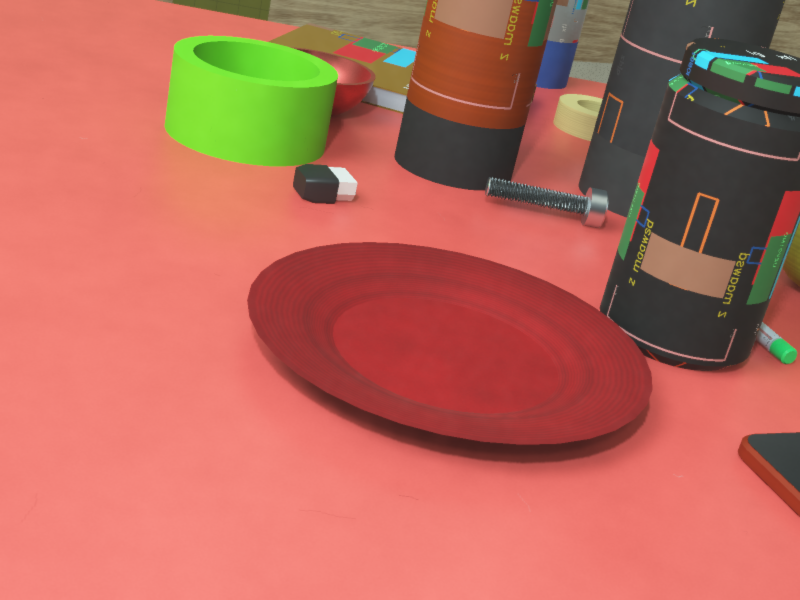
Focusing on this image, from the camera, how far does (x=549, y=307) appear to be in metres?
0.552

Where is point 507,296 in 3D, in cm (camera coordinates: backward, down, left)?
(-55.7, -0.2, -5.1)

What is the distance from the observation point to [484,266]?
575mm

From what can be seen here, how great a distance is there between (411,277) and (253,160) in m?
0.166

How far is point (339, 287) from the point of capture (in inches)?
20.93

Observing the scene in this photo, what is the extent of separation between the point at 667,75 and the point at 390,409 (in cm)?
34.9

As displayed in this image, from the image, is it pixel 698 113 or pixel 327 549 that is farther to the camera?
pixel 698 113

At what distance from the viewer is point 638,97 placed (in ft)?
2.314

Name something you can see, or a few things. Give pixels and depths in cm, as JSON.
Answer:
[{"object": "plate", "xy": [449, 343], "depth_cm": 51.4}]

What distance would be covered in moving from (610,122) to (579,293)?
16.5 centimetres

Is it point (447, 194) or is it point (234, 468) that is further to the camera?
point (447, 194)

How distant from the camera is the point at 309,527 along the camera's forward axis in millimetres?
383

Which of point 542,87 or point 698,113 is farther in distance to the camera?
point 542,87

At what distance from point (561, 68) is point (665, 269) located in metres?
0.492

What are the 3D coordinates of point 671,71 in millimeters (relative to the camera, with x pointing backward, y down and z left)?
(-690, -134, -159)

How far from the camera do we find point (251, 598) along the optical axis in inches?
13.64

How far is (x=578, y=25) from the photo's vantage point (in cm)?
97.7

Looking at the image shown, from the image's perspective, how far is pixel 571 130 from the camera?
34.41 inches
